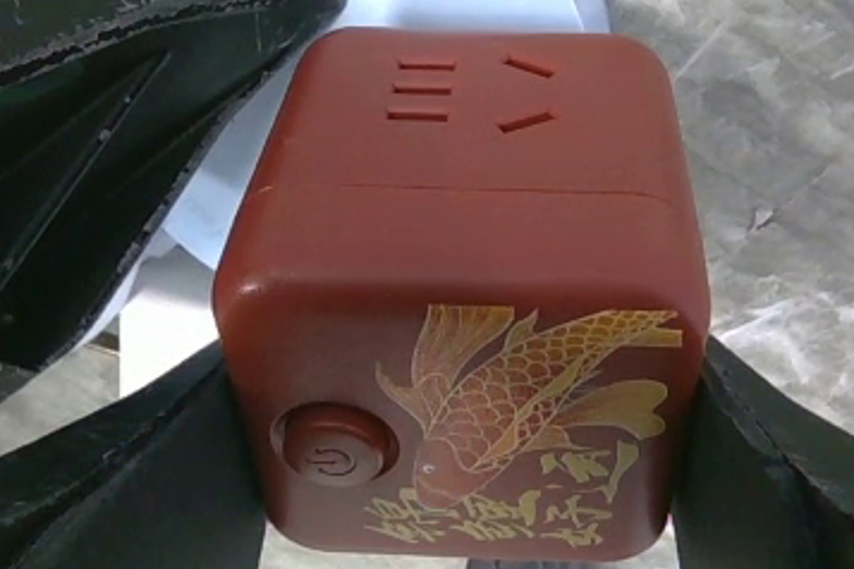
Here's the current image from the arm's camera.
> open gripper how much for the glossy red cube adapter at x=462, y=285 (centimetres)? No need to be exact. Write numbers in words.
Five centimetres
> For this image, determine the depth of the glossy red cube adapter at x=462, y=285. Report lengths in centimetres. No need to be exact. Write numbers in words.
Ten centimetres
